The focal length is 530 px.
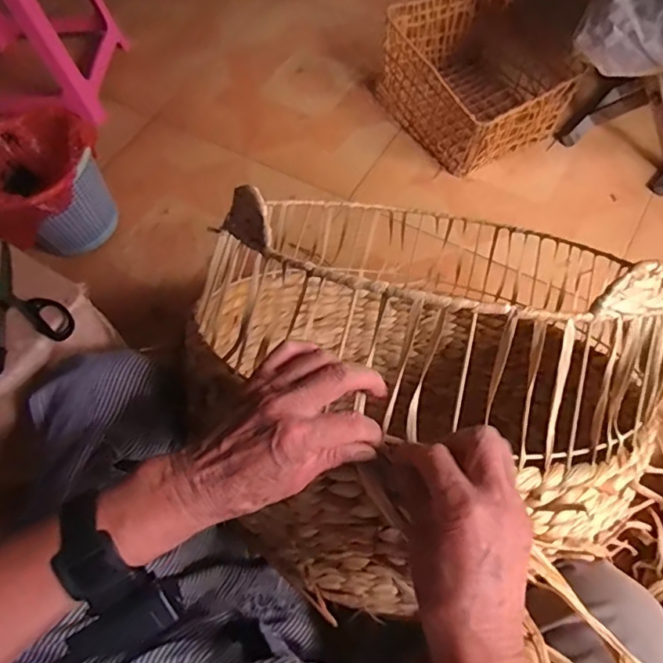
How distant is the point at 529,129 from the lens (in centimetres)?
113.9

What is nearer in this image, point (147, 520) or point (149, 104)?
point (147, 520)

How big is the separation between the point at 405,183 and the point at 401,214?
0.406 meters

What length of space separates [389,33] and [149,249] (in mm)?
732

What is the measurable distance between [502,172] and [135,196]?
2.803 feet

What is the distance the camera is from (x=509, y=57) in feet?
4.134

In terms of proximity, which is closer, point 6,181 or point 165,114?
point 6,181

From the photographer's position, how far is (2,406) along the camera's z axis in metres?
0.596

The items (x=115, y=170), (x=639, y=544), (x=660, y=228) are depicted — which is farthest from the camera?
(x=115, y=170)

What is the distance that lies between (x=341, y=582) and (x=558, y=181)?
40.93 inches

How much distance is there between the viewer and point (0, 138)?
1086mm

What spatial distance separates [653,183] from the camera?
111.9 cm

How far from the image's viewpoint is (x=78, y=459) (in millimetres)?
479

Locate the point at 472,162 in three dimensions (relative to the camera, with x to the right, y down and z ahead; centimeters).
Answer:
(31.5, -37.6, 115.5)

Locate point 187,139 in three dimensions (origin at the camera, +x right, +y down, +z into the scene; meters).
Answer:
(-0.357, -0.480, 1.326)

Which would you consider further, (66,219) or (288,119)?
(288,119)

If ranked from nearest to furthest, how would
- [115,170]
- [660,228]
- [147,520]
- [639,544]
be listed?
[147,520], [639,544], [660,228], [115,170]

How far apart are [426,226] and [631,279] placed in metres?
0.477

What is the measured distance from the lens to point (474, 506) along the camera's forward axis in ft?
1.045

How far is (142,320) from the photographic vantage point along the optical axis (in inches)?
45.29

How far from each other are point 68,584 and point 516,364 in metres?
0.679

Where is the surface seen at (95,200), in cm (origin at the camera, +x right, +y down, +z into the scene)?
(-48.5, -27.0, 110.4)

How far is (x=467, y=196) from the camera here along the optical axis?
1.184m
